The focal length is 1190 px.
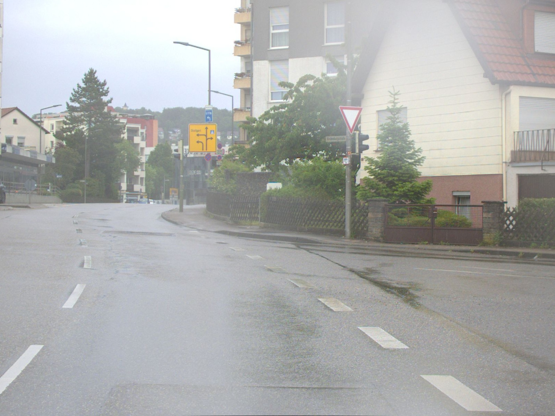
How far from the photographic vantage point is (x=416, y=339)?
1187 centimetres

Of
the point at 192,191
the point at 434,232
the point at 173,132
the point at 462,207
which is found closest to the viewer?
the point at 434,232

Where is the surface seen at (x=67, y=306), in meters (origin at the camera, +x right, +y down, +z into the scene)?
(-2.49, 1.15, 14.05)

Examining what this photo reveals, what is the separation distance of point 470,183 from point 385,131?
4858 mm

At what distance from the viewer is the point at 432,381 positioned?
9.50 meters

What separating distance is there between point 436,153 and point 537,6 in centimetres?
523

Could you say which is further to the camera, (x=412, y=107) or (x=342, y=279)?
(x=412, y=107)

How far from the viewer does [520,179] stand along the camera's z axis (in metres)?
32.6

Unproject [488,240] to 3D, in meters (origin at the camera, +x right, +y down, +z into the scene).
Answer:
(5.15, 0.79, 28.97)

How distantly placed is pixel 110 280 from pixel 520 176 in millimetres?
17622

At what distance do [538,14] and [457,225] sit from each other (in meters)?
6.70

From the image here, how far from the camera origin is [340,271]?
2039 centimetres

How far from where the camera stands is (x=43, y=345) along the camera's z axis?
10915mm

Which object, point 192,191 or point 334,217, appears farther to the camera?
point 192,191

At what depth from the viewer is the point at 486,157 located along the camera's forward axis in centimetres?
3362

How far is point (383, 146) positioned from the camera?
38.3 m

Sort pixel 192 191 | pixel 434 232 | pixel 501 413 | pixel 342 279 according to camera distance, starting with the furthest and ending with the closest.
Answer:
pixel 192 191 → pixel 434 232 → pixel 342 279 → pixel 501 413

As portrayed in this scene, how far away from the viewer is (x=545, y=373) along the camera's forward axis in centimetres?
1000

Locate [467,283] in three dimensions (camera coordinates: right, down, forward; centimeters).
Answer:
(288, 114, 1805)

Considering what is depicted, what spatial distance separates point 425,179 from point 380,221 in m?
2.05

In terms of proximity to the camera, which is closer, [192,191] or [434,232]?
[434,232]

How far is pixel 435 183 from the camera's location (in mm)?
31765

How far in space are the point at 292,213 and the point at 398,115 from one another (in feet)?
17.1
